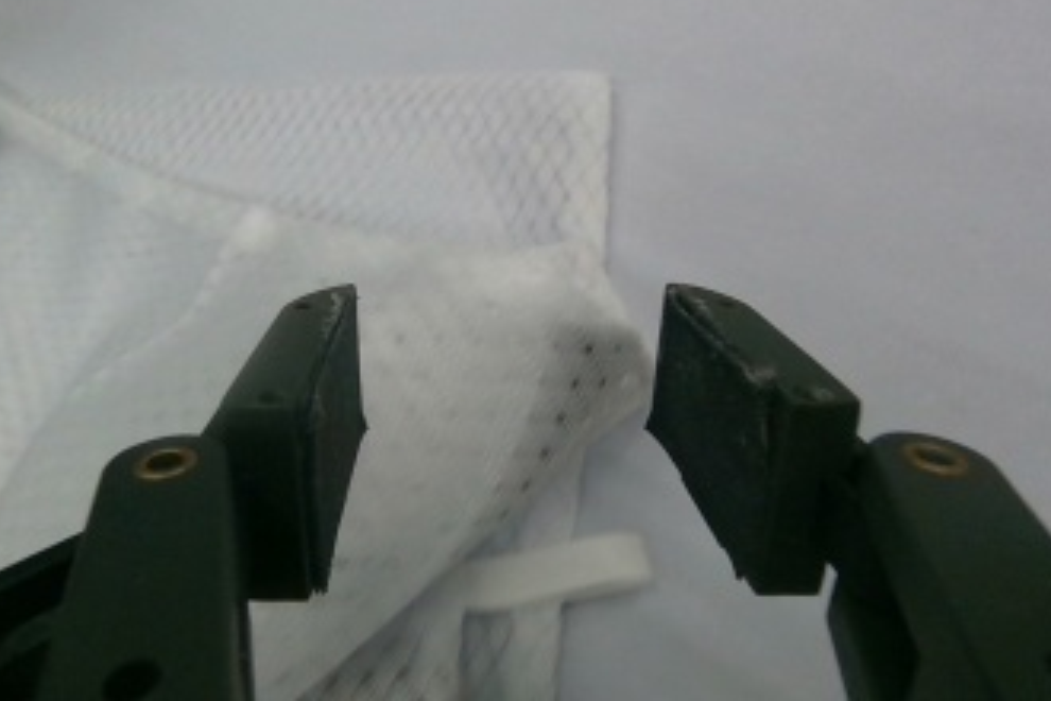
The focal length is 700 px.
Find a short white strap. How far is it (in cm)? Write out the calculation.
Pixel: (597, 565)
Edge pixels: (466, 588), (648, 558)
Span in the image = sqrt((648 - 466)^2 + (588 - 558)^2) = 184 px
True span: about 4.0 cm
Distance = focal length * true span / span in the image = 700 * 4.0 / 184 = 15.2 cm
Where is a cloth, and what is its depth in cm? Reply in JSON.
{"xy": [141, 218], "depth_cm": 22.7}
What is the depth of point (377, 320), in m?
0.182
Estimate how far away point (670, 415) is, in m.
0.099
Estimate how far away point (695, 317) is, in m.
0.091
